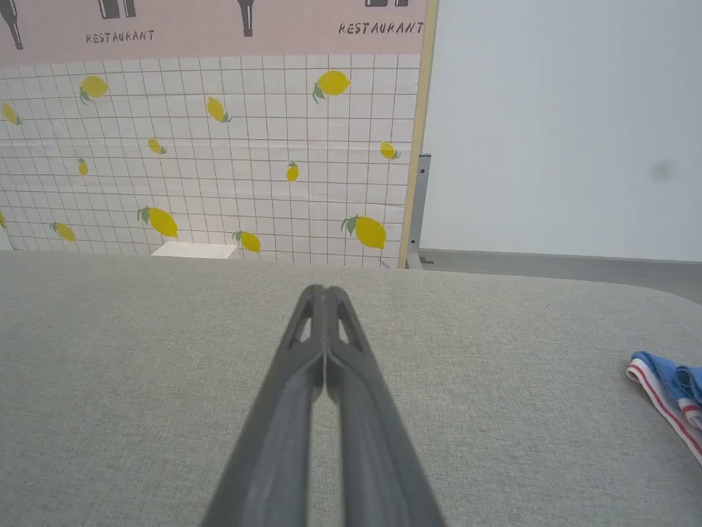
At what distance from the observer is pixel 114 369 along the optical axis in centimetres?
25.9

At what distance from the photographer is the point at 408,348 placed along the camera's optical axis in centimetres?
30.8

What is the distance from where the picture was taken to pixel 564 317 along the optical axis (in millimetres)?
369

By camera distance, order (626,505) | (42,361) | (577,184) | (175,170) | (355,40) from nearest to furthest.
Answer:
(626,505) < (42,361) < (355,40) < (175,170) < (577,184)

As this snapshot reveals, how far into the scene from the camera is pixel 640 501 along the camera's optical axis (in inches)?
8.36

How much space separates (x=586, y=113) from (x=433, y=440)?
3.093 feet

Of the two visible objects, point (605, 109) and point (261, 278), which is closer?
point (261, 278)

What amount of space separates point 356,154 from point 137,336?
2.013 feet

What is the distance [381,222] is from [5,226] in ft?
3.590

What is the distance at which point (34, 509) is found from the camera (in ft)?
0.549

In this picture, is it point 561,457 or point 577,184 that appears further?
point 577,184

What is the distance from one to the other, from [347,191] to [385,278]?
0.455 metres

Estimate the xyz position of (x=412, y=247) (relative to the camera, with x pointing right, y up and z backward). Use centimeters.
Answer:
(16.8, 4.2, -103.1)

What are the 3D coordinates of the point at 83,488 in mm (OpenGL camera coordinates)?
(-149, -127, -181)

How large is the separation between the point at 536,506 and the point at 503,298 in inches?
8.70

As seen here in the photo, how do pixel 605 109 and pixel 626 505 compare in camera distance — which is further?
pixel 605 109

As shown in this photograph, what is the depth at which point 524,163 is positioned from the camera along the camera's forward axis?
3.105ft

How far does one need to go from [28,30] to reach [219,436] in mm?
1008

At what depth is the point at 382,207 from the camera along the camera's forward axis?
84.4 centimetres

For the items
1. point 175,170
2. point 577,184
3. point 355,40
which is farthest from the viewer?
point 577,184

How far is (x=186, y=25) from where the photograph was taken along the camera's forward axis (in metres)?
0.686

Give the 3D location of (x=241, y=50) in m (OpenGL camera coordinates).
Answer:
(-0.222, 0.435, -0.704)

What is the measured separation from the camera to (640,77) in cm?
84.5
